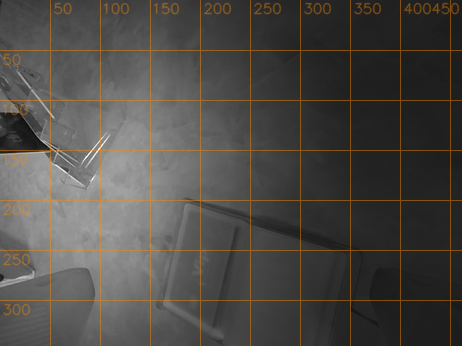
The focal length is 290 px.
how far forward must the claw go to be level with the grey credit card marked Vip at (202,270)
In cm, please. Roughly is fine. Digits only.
11

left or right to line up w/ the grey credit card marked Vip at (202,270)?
left

